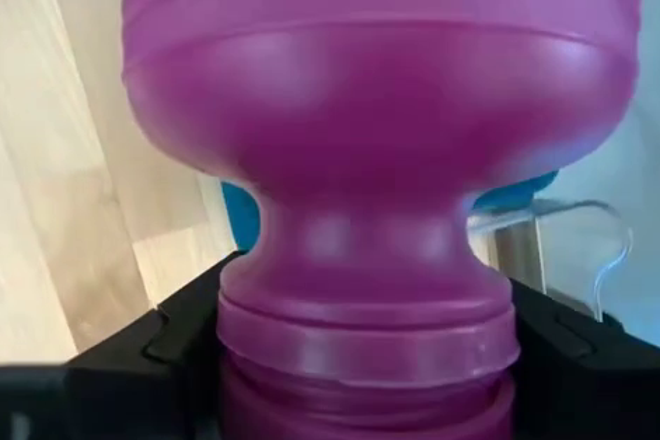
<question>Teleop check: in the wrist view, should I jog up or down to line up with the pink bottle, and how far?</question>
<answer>It's 0.049 m up.</answer>
